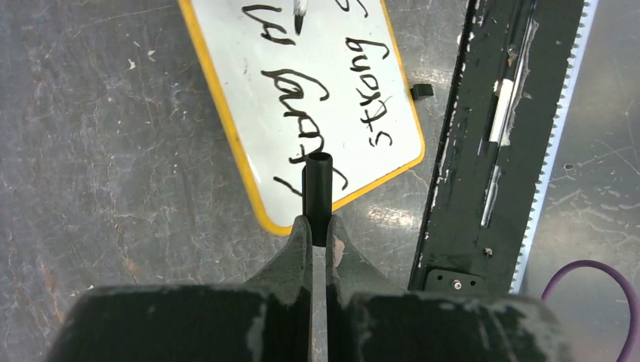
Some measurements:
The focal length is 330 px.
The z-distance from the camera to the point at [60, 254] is 38.3 cm.
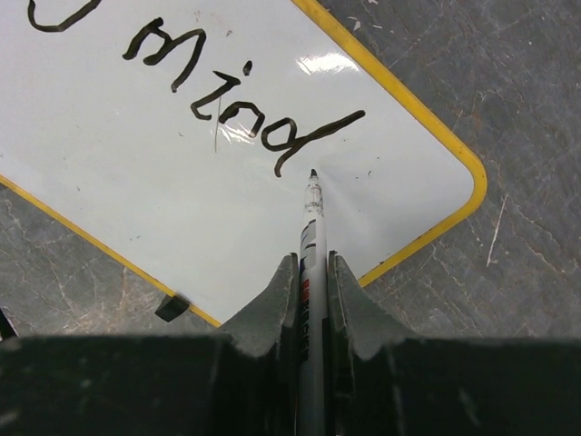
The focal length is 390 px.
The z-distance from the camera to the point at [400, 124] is 16.5 cm.
